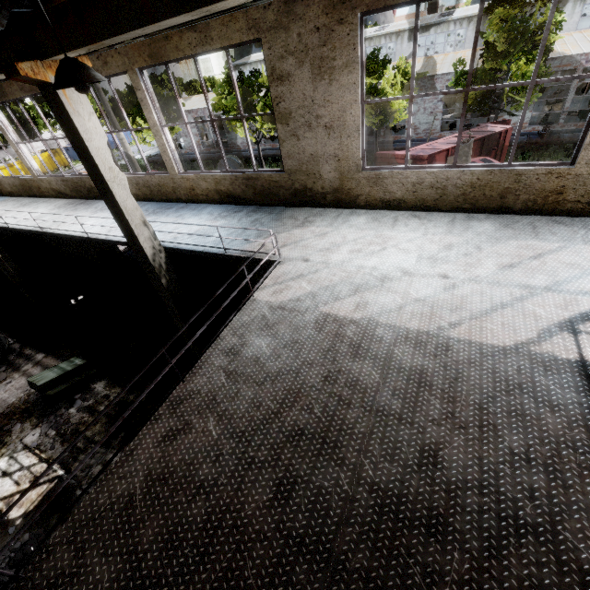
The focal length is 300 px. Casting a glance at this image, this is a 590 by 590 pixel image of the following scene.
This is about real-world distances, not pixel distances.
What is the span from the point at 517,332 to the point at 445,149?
13205mm

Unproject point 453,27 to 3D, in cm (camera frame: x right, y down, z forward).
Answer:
(1871, -3169, 3491)

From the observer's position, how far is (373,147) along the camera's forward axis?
907 inches

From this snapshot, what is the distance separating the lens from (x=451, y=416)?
3.11 meters

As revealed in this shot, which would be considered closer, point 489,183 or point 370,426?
point 370,426

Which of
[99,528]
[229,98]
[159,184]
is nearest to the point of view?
[99,528]

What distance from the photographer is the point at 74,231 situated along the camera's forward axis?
8977 millimetres

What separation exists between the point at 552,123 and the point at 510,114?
3601 mm

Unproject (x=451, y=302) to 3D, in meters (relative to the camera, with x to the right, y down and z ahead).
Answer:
(2.31, 0.12, 4.37)

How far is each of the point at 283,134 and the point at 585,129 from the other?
5.55 m

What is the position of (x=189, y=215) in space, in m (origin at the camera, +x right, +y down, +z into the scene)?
(-3.16, -2.39, 8.84)

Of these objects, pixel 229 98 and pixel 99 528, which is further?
pixel 229 98

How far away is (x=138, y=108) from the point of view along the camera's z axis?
24.8m

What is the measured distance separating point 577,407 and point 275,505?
316cm

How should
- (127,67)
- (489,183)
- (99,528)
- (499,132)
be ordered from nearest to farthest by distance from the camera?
(99,528), (489,183), (127,67), (499,132)

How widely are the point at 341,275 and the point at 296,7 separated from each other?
4931 millimetres

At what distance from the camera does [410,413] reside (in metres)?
3.20

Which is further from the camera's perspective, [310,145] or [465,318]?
[310,145]

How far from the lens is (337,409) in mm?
3363

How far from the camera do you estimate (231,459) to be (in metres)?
3.12

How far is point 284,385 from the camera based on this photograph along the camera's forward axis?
372cm

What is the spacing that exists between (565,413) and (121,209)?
25.7ft

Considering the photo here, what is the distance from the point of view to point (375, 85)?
18.5m
